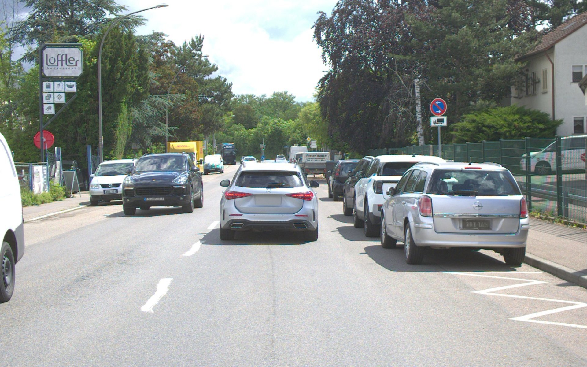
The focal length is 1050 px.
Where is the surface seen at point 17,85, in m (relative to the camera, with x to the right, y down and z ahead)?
(-16.52, -5.63, 63.18)

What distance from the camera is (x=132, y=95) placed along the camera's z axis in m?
55.4

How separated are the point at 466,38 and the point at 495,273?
45533 mm

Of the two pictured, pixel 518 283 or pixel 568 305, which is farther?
pixel 518 283

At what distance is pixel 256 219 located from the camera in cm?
1797

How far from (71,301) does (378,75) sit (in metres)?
56.3

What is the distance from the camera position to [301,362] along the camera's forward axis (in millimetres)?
8059

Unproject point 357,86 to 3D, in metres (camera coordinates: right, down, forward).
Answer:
(4.27, -6.00, 67.54)

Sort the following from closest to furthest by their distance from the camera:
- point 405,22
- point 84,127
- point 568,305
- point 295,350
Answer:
point 295,350, point 568,305, point 84,127, point 405,22

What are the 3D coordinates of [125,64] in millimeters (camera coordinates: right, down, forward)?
(-8737, -6037, 55217)

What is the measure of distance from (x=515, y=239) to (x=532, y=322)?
14.5 ft

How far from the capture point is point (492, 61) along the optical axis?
201 feet

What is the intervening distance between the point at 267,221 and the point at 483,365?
10.2m

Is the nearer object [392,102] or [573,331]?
[573,331]

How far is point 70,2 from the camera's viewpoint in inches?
2484

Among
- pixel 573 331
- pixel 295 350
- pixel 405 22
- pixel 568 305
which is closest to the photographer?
pixel 295 350

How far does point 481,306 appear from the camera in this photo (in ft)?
36.6

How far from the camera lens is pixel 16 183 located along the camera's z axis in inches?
449

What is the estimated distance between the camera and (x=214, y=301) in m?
11.3

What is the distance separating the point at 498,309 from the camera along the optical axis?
10848mm

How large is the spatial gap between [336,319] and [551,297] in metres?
2.97

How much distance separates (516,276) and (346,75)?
56633 mm
